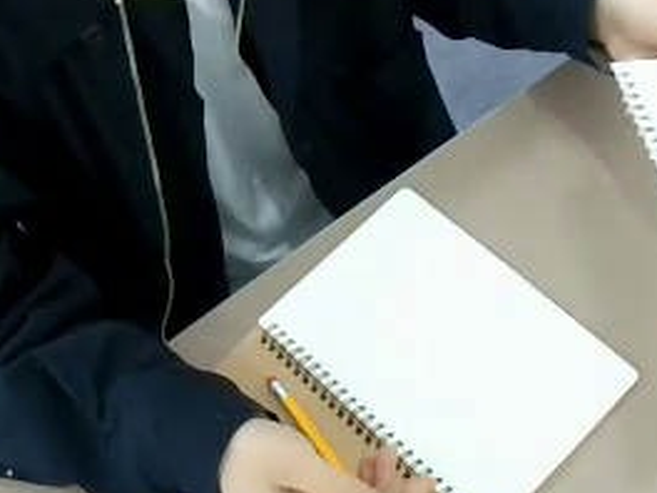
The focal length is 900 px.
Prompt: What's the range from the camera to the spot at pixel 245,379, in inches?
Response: Looks like 23.0 in.

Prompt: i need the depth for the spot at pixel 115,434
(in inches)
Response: Estimated at 20.5 in.

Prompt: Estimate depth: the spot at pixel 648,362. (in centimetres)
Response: The depth is 53.9 cm.

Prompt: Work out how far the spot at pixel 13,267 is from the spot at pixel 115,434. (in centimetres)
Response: Looks like 13.1 cm.

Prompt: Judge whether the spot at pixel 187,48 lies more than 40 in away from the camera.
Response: No.

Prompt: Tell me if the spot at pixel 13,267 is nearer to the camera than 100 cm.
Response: Yes.

